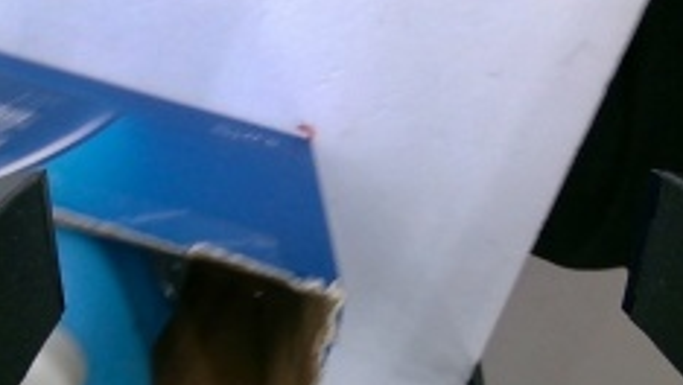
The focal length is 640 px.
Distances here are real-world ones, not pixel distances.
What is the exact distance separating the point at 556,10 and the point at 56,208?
0.266 m

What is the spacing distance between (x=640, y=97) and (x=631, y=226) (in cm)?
9.3

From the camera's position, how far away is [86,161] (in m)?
0.207

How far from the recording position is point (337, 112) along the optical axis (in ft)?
1.102

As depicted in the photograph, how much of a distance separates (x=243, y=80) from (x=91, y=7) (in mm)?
83

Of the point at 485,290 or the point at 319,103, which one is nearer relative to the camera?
the point at 319,103

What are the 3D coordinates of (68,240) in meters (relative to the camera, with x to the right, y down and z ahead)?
(-0.076, 0.013, 0.171)

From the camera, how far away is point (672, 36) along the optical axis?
0.381 meters

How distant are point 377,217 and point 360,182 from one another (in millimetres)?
23

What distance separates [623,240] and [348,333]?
20.8 centimetres

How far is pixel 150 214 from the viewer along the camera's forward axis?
0.604ft

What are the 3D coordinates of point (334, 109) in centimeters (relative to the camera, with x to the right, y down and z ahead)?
(-0.5, -4.4, 33.5)

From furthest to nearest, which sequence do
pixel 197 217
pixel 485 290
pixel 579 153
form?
pixel 579 153 > pixel 485 290 > pixel 197 217

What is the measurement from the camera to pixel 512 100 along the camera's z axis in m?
0.345

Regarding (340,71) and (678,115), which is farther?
(678,115)

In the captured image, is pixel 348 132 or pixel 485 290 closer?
pixel 348 132

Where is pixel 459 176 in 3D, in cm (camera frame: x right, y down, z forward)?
(6.4, -0.9, 35.6)

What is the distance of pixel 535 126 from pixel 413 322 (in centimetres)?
13.3

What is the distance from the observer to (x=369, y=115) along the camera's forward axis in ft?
1.110

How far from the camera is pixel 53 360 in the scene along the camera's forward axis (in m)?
0.157

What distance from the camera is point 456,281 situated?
1.244 feet

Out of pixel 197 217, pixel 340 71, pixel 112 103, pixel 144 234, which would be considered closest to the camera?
pixel 144 234

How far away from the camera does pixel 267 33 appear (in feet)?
1.042
